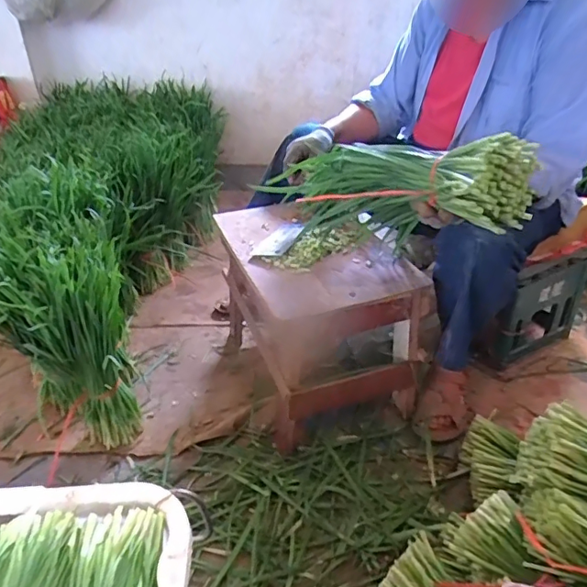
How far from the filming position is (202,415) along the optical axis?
4.019ft

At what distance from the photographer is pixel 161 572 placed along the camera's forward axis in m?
0.536

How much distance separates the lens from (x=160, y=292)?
1.770m

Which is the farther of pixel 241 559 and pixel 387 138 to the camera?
pixel 387 138

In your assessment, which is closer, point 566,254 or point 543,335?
point 566,254

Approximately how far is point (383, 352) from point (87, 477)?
0.693 m

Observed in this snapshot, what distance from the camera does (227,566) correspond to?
90.3cm

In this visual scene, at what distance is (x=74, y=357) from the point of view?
3.389ft

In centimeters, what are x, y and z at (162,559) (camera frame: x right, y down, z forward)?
(-13.6, 27.7, 54.9)

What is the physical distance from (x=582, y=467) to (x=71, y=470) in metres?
0.963

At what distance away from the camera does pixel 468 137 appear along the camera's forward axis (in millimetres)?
1199

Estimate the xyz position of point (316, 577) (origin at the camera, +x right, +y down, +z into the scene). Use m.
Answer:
(0.038, 0.467, 0.864)

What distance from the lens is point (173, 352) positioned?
4.791ft

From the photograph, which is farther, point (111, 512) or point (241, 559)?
point (241, 559)

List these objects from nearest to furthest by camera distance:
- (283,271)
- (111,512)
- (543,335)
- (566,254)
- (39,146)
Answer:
(111,512)
(283,271)
(566,254)
(543,335)
(39,146)

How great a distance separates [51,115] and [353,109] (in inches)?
50.99

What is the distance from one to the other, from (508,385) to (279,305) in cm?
63.5

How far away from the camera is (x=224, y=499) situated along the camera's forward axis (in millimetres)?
1015

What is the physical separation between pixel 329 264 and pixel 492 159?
478 mm

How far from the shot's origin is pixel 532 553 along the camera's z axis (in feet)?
2.159

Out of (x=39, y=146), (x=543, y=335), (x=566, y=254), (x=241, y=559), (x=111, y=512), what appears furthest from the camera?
(x=39, y=146)

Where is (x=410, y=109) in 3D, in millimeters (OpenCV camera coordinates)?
(306, -482, 1376)

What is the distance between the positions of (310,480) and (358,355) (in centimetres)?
32.0
